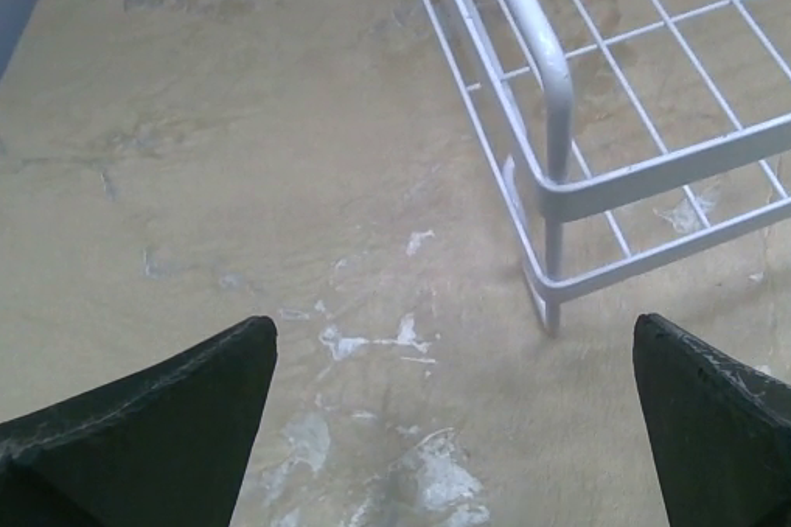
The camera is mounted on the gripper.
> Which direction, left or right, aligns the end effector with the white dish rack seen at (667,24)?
right
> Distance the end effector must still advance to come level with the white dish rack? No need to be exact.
0.18 m
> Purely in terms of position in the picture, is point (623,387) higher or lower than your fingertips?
lower
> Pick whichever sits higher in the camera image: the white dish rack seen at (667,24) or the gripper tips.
the white dish rack seen at (667,24)
